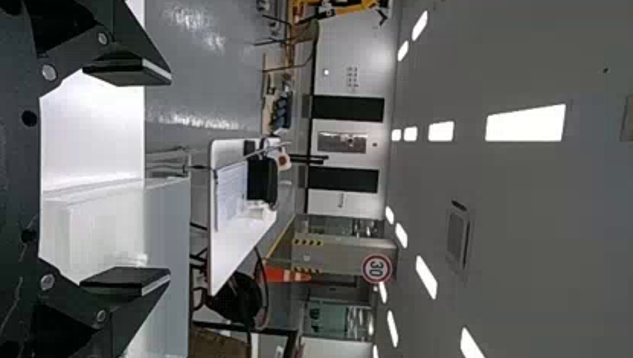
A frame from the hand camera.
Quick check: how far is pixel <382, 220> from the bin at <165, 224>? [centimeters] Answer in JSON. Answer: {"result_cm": 922}
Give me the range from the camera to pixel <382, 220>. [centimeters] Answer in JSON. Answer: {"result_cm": 951}
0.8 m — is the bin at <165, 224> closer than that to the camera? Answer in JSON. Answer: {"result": true}
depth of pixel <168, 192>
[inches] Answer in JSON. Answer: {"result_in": 24}
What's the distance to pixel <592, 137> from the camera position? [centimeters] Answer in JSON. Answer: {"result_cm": 203}
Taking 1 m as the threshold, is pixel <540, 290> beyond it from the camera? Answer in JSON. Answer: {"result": true}
